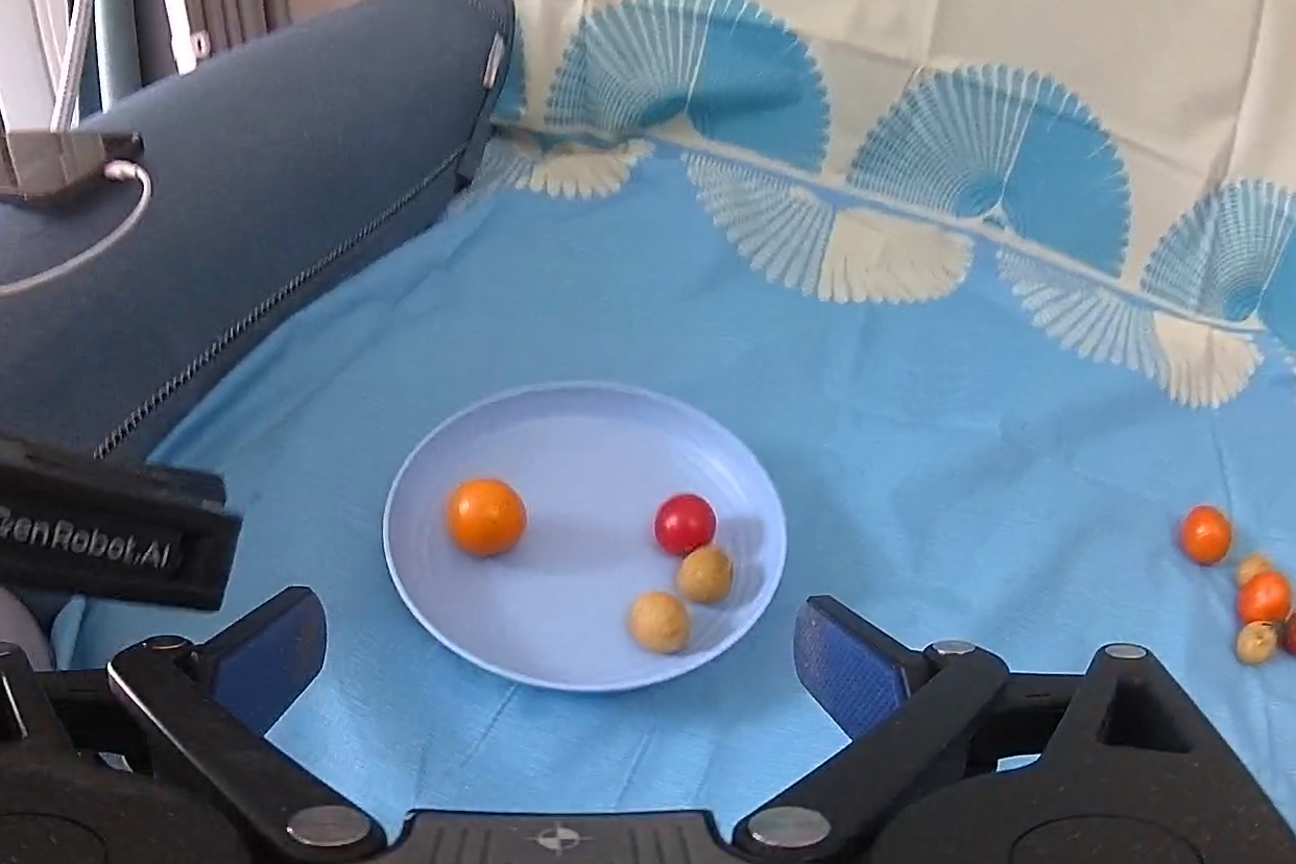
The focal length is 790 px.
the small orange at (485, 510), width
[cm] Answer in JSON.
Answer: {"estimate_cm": 3.7}
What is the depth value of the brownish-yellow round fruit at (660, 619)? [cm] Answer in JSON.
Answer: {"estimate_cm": 32.7}
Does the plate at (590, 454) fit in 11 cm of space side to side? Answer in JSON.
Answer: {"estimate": false}
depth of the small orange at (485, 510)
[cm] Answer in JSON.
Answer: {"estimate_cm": 35.6}
